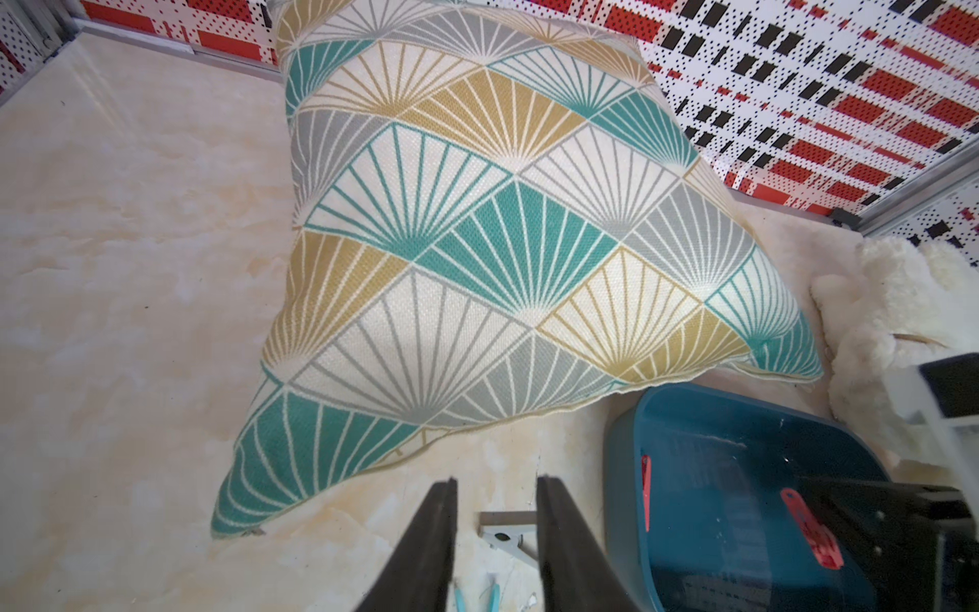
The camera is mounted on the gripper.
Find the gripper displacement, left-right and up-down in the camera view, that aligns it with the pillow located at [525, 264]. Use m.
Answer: right: 0.017 metres, then up: 0.020 metres
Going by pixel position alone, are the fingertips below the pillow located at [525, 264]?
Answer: yes
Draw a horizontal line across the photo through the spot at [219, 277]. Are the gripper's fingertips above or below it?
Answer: below
